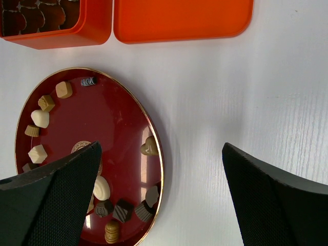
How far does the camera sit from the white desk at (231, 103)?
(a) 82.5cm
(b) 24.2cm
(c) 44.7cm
b
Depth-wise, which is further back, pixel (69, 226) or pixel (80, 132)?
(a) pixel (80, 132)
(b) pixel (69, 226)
a
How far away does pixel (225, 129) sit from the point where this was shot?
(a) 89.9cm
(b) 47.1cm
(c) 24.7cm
c
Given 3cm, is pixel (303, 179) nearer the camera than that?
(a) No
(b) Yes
a
